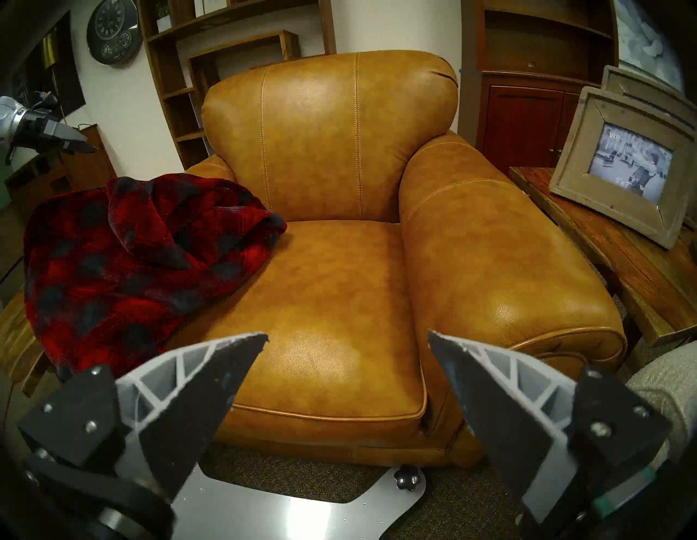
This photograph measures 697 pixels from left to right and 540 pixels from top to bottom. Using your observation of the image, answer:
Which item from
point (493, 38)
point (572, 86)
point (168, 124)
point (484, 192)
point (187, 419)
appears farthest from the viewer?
point (168, 124)

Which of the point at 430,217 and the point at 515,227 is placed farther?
the point at 430,217

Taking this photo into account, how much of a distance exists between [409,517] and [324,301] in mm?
545

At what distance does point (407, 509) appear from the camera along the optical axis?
0.52m

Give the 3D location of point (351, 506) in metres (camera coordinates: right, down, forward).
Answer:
(0.016, 0.568, 0.537)

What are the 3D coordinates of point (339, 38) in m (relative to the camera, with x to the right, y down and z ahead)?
(-0.032, -1.327, 1.383)

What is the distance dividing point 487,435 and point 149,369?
0.321ft

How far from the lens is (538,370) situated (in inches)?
2.65

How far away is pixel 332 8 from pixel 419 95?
1193 mm

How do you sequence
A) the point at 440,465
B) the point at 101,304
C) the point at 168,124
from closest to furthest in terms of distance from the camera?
the point at 101,304 < the point at 440,465 < the point at 168,124

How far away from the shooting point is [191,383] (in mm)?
67

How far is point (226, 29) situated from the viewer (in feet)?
4.49

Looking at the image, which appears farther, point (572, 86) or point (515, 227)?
point (572, 86)

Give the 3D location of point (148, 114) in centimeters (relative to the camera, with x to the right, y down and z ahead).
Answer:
(-149.4, -115.1, 173.9)

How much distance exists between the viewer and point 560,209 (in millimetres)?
494

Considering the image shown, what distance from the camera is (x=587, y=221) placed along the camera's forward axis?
17.70 inches

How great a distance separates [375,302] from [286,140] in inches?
21.68

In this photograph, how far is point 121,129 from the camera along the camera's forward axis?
182.0 cm

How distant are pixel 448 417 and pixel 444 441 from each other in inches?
3.78

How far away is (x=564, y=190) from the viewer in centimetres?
50.9

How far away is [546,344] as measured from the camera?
0.24m

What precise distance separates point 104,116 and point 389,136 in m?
2.53

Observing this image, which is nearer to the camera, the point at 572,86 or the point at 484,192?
the point at 484,192
